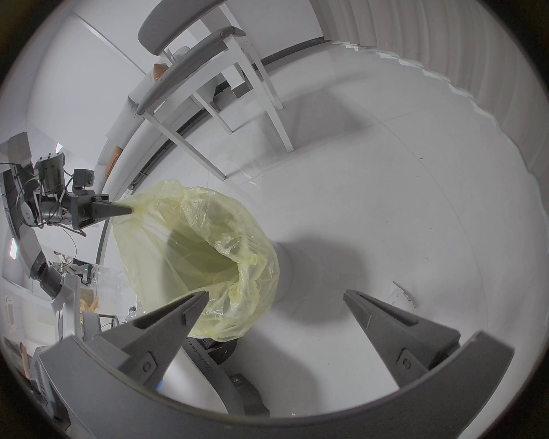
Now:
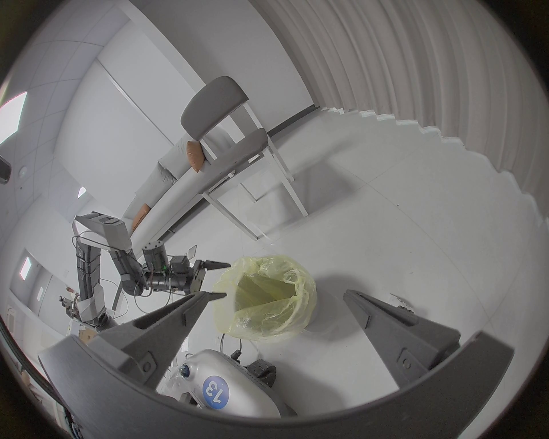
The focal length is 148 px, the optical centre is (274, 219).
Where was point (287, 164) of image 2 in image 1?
[277, 90]
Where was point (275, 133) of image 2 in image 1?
[271, 61]
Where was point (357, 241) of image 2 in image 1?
[359, 195]
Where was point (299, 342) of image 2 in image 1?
[260, 321]
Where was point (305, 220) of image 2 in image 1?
[289, 156]
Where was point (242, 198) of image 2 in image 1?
[217, 130]
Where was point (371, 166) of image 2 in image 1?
[388, 104]
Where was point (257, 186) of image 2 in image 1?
[236, 116]
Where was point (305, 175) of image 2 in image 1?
[298, 103]
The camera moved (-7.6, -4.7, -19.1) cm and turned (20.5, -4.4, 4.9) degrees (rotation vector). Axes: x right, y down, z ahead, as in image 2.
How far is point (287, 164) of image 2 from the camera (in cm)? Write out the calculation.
Match in image 1: (277, 90)
Lens distortion: too large to triangulate
Estimated depth ~ 124.0 cm
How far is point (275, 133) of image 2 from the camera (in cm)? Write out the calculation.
Match in image 1: (271, 61)
Lens distortion: too large to triangulate
Estimated depth ~ 205.4 cm
